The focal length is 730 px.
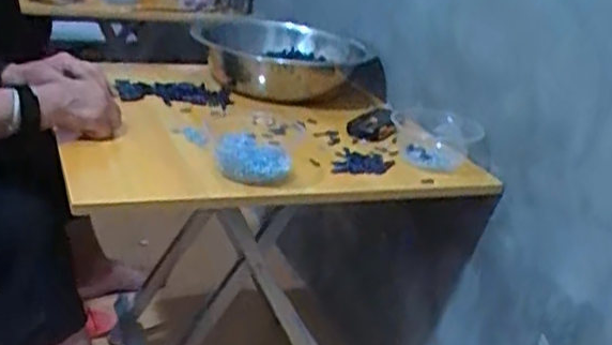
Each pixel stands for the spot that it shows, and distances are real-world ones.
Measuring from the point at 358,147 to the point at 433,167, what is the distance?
0.118m

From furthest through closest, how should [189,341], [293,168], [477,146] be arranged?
[189,341] > [477,146] > [293,168]

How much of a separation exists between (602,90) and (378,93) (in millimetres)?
473

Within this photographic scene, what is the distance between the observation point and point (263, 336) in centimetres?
127.7

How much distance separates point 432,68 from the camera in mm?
1311

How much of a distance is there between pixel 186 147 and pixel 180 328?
1.467 ft

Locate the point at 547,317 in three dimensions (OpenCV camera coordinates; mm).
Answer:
(333, 200, 1017)

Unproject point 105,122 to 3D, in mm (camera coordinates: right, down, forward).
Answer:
(-298, -74, 1078)

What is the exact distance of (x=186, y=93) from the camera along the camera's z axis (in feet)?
4.381

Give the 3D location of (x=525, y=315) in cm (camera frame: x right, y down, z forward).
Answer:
(31.4, 20.4, 105.2)

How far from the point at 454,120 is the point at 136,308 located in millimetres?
723

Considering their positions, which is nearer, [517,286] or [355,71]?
[517,286]

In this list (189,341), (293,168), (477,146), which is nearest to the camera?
(293,168)

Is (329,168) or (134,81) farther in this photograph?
(134,81)

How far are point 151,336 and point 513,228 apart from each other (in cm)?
74.4

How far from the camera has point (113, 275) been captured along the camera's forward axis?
1.446 meters

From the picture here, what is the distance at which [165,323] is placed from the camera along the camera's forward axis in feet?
4.677

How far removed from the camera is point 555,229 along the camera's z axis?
3.331 ft

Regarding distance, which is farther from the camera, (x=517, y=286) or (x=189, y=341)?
(x=189, y=341)

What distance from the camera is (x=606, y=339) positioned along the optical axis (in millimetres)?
937

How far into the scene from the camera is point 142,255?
4.596 feet

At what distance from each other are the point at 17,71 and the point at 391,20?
0.677 m

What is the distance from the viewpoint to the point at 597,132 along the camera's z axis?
0.939 m
